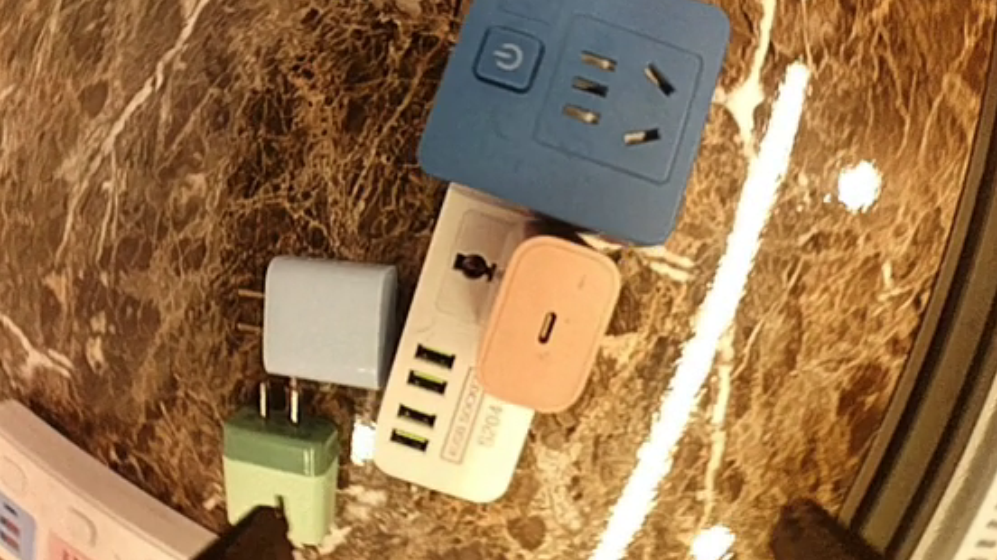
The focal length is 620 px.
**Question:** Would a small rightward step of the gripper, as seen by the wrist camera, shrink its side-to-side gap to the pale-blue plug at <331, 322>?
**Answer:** no

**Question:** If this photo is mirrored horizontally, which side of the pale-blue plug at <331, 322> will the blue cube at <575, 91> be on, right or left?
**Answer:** left

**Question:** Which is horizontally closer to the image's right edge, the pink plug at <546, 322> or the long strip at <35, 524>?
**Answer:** the pink plug

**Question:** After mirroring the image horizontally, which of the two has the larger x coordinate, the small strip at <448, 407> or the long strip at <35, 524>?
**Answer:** the long strip

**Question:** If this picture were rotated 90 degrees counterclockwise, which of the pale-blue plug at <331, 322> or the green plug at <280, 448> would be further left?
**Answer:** the pale-blue plug

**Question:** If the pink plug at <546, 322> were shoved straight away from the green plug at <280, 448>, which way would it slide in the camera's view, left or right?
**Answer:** right

